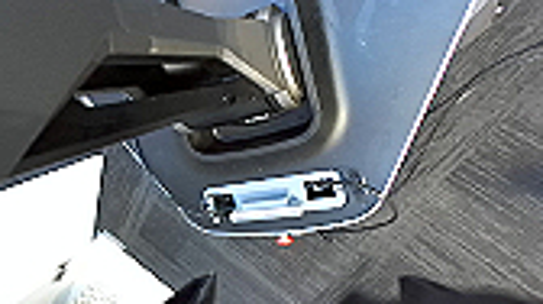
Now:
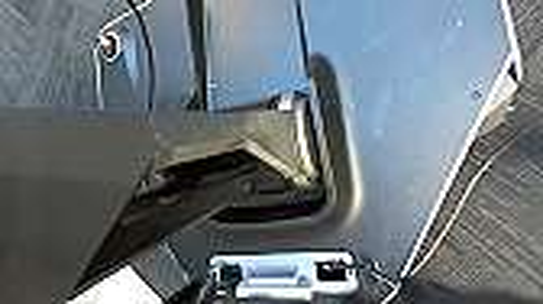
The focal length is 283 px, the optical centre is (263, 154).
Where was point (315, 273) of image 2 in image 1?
[304, 192]
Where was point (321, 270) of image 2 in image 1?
[310, 189]
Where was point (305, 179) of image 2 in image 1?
[288, 97]
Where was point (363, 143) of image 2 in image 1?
[347, 58]
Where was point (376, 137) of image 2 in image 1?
[360, 50]
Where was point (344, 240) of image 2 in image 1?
[331, 159]
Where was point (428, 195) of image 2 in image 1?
[412, 105]
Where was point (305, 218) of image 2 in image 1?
[292, 140]
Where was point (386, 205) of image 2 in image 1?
[371, 119]
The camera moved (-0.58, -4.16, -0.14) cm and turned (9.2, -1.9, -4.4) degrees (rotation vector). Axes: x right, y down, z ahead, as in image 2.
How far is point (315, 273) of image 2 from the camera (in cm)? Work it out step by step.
In image 1: (304, 192)
Lens distortion: small
Corrected for the turn = (304, 192) rotated by (-9.2, 1.9, 4.4) degrees = (310, 244)
Disparity in y = 244 - 273 = -29 px
Pixels from centre = 244 - 154 = 90 px
Depth = (focal length * move down - pixels from centre * move ahead) / disparity = (283 * (-4.16) - 90 * (-0.14)) / (-29) = (-1177.28 - (-12.6)) / (-29) = -1164.68 / (-29) = 40.2 cm
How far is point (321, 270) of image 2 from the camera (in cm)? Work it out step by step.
In image 1: (310, 189)
Lens distortion: small
Corrected for the turn = (310, 189) rotated by (-9.2, 1.9, 4.4) degrees = (317, 241)
Disparity in y = 241 - 270 = -29 px
Pixels from centre = 241 - 154 = 87 px
Depth = (focal length * move down - pixels from centre * move ahead) / disparity = (283 * (-4.16) - 87 * (-0.14)) / (-29) = (-1177.28 - (-12.18)) / (-29) = -1165.1 / (-29) = 40.2 cm
